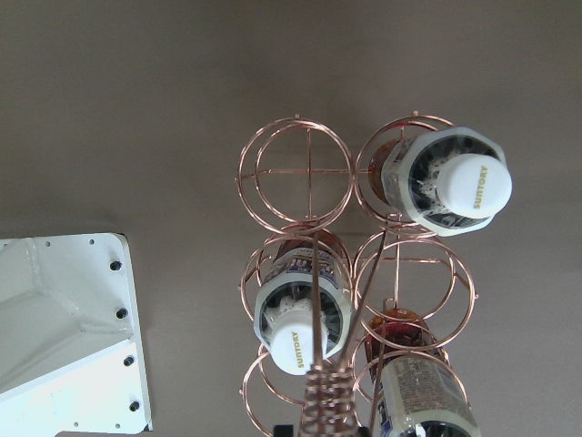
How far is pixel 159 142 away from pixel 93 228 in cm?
14.4

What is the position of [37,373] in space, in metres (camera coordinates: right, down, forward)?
(-0.267, 0.161, 0.444)

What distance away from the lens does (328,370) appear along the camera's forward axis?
0.23 metres

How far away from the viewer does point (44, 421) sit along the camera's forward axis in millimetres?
563

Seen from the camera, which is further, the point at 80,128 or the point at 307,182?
the point at 80,128

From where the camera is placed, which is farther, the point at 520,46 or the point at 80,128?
the point at 80,128

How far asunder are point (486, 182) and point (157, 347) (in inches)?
18.14

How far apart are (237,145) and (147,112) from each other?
0.12 meters

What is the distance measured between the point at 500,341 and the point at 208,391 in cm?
35.8

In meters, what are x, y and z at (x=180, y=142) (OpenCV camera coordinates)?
(-0.132, -0.094, 0.505)

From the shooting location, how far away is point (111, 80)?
508 millimetres

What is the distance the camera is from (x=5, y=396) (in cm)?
40.7

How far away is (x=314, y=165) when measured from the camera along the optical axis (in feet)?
1.59

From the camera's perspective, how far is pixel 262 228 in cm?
50.3

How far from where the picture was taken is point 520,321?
47.0 centimetres

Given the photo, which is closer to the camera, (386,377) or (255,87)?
(386,377)

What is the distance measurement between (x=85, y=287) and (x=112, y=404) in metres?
0.16

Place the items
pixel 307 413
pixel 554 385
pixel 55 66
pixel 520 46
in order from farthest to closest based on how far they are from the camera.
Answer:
pixel 55 66, pixel 554 385, pixel 520 46, pixel 307 413

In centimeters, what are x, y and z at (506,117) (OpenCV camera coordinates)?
(22.7, -10.9, 44.5)

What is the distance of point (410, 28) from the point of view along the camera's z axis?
1.470ft

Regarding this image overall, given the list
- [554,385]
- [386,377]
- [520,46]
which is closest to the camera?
[386,377]

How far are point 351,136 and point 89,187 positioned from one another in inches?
13.00

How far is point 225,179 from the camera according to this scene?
19.78 inches
